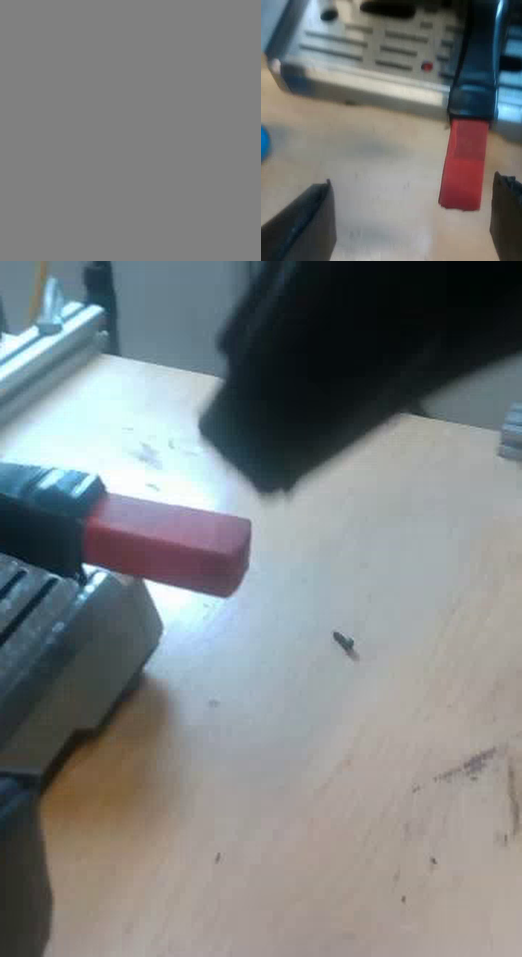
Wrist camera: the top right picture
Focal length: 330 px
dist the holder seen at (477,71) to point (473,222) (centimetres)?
around 16.7 cm
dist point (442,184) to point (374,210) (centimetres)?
around 16.6 cm
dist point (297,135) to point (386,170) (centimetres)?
around 10.9 cm
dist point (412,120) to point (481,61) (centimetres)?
around 16.3 cm
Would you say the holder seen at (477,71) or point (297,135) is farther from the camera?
point (297,135)
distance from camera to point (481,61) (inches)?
around 7.5 in
